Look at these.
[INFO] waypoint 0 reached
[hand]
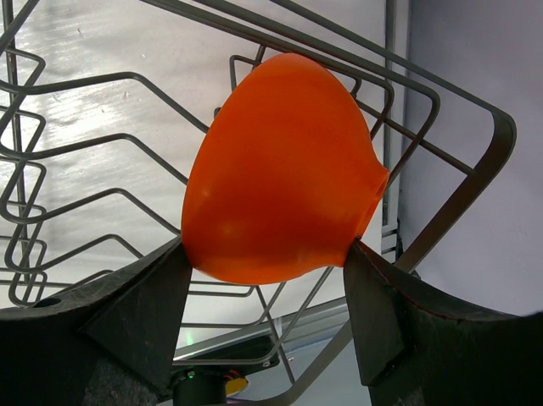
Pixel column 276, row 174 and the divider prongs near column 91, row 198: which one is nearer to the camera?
pixel column 276, row 174
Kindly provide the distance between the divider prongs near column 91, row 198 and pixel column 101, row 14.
11.7 cm
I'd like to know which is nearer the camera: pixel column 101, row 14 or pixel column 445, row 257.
pixel column 101, row 14
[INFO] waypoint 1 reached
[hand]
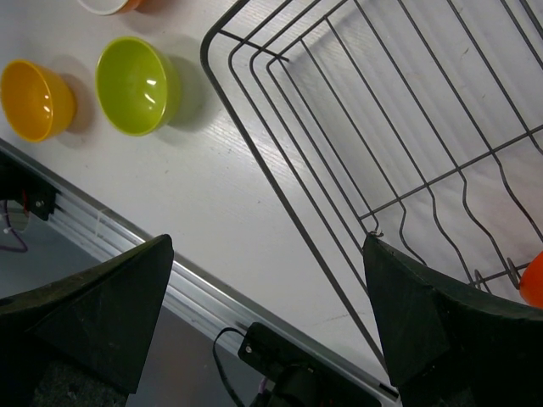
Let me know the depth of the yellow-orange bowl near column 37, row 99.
50.0 cm
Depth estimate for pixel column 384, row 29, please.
32.0 cm
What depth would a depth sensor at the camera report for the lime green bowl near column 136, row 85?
42.3 cm
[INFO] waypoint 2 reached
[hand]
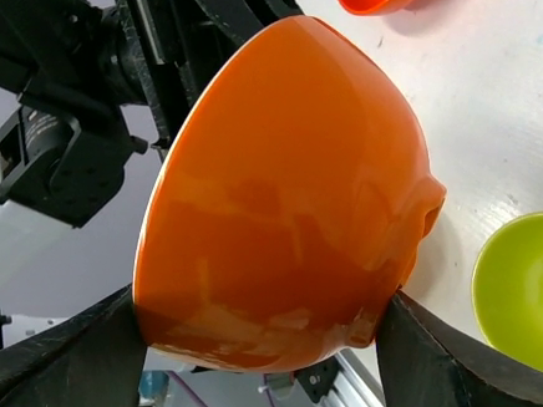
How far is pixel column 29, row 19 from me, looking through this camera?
23.9 cm
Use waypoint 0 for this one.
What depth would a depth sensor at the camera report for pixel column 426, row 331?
6.2 cm
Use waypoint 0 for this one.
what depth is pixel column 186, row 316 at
33.7 cm
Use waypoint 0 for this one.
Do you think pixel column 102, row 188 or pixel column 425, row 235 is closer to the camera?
pixel column 425, row 235
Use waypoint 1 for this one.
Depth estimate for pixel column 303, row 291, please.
43.0 cm
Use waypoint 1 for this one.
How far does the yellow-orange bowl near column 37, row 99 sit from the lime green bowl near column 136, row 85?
19.9 cm
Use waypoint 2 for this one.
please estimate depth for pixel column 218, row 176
10.6 cm
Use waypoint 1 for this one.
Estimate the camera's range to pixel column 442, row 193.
33.4 cm
